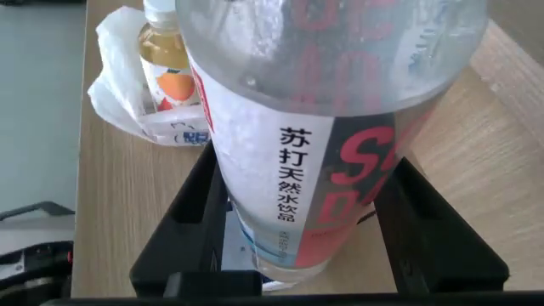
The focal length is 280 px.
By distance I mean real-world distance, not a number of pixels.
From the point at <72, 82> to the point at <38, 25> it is 45 cm.
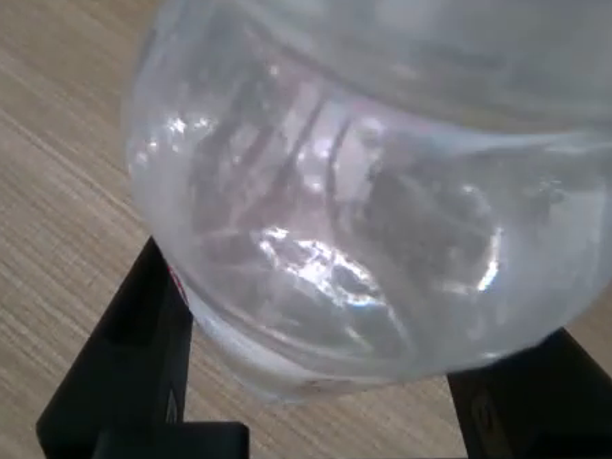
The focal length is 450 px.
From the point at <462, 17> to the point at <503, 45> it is 3 cm.
